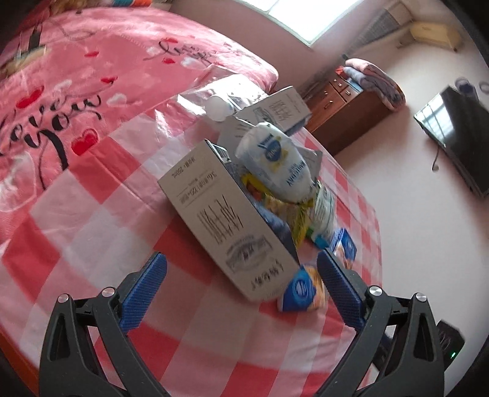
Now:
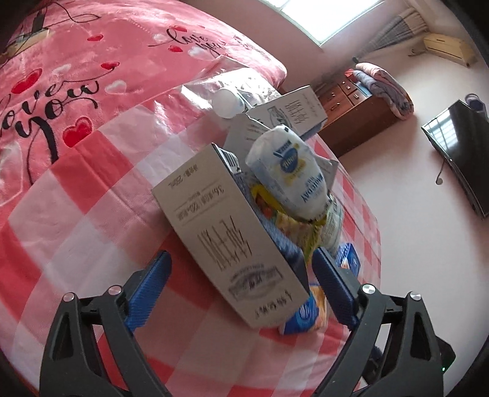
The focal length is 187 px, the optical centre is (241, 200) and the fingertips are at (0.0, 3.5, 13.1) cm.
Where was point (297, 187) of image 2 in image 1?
[282, 173]
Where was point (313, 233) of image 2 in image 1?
[300, 213]
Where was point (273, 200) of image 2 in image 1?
[262, 186]
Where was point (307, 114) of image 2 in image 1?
[290, 111]
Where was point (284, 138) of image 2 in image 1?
[266, 132]
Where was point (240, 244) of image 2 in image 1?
[233, 219]
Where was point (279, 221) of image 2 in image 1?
[267, 203]
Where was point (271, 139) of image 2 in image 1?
[255, 133]
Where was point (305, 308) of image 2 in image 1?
[302, 286]
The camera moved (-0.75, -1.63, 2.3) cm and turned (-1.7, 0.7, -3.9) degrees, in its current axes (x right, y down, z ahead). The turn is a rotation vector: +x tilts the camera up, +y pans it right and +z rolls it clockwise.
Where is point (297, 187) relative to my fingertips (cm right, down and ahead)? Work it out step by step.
Same point in image 1: (282, 173)
Lens distortion: small
Corrected for the turn = (282, 173) rotated by (1.7, -0.7, 3.9) degrees = (282, 170)
Shift in y = 170 - 187 = -17 px
Pixels from centre = 170 - 200 = -30 px
Depth = (focal length * move down - pixels from centre * move ahead) / shift = (187 * (-1.63) - (-30) * 2.3) / (-17) = (-304.81 - (-69)) / (-17) = -235.81 / (-17) = 13.9 cm
Right of the camera = (x - centre x) * depth / focal length = (297 - 241) * 13.9 / 187 = 4.2 cm
Down from the camera = (y - centre y) * depth / focal length = (187 - 200) * 13.9 / 187 = -1.0 cm
From the fingertips = (right, down, depth) - fingertips = (4.2, -1.0, 13.9) - (0.0, 3.5, 13.1) = (4.2, -4.5, 0.8) cm
Is that point where the fingertips would close? no
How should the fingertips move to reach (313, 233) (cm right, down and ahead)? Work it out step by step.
Same point in image 1: (300, 213)
Lens distortion: small
Corrected for the turn = (300, 213) rotated by (1.7, -0.7, 3.9) degrees = (297, 211)
Shift in y = 211 - 233 = -22 px
Pixels from centre = 211 - 200 = 11 px
Depth = (focal length * move down - pixels from centre * move ahead) / shift = (187 * (-1.63) - 11 * 2.3) / (-22) = (-304.81 - 25.3) / (-22) = -330.11 / (-22) = 15.0 cm
Right of the camera ~ 6.2 cm
Down from the camera ~ 2.9 cm
From the fingertips = (right, down, depth) - fingertips = (6.2, 2.9, 15.0) - (0.0, 3.5, 13.1) = (6.2, -0.6, 1.9) cm
Is that point where the fingertips would close? no
